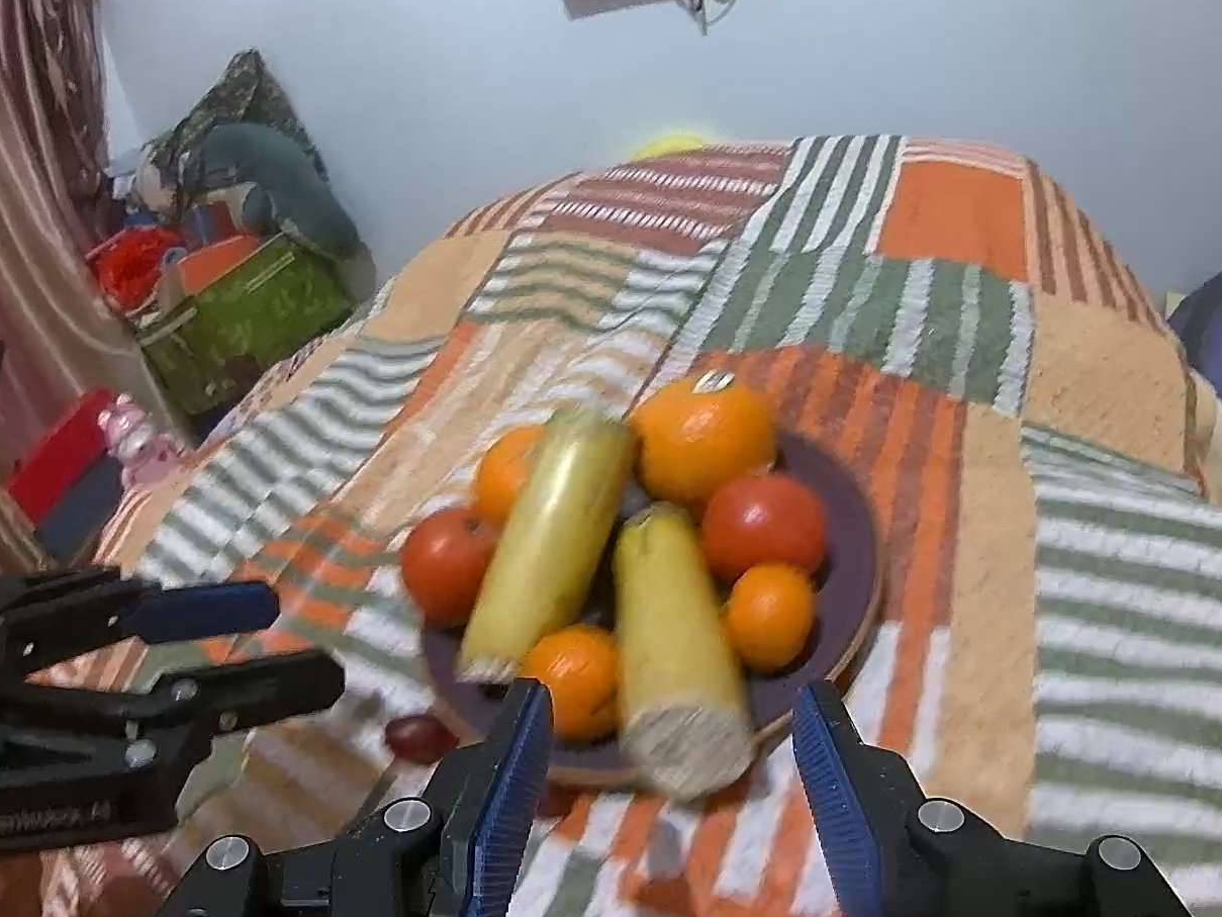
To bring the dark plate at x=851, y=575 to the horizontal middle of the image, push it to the left.
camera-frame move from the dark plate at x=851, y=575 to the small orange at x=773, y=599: 3.3 centimeters left, 0.6 centimeters down and 2.4 centimeters back
